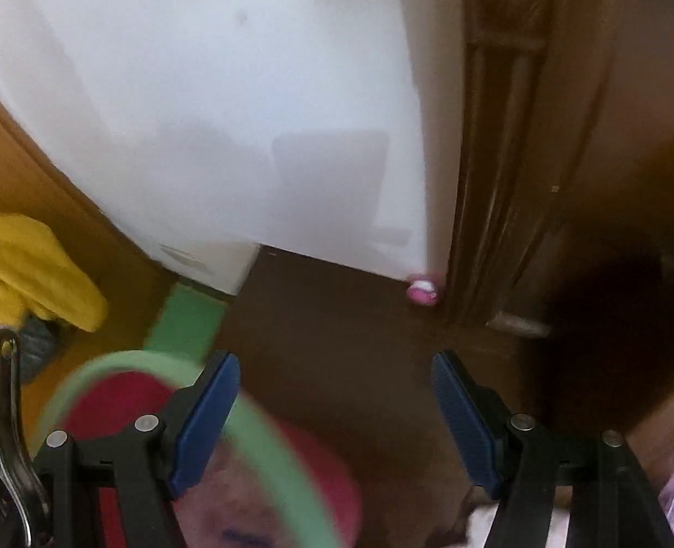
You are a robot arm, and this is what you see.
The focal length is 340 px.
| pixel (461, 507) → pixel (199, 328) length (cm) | 95.1 |
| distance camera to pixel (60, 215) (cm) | 64.5 |
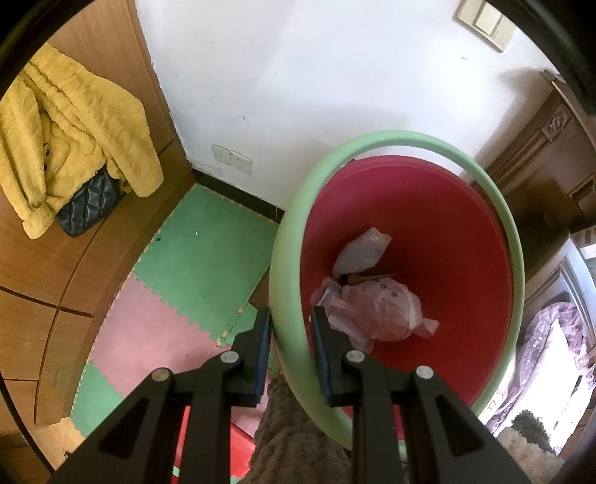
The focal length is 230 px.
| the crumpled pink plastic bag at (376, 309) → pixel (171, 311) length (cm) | 86.4 |
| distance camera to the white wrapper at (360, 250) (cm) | 30.3 |
